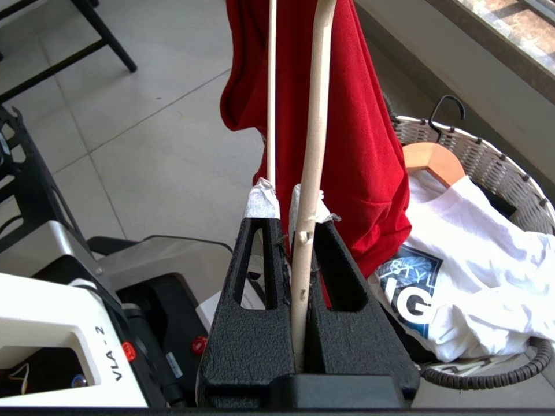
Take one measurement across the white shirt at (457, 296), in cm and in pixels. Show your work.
True span: about 18.8 cm
Endpoints: (422, 343), (513, 223)
Apparent span = sqrt((513 - 422)^2 + (343 - 223)^2) = 151 px
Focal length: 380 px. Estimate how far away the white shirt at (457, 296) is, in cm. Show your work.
Depth = focal length * true span / apparent span = 380 * 18.8 / 151 = 47.3 cm
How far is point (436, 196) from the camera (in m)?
0.524
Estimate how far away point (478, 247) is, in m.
0.464
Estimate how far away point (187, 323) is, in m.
0.604
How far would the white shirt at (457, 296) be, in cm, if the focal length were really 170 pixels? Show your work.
Depth = focal length * true span / apparent span = 170 * 18.8 / 151 = 21.2 cm
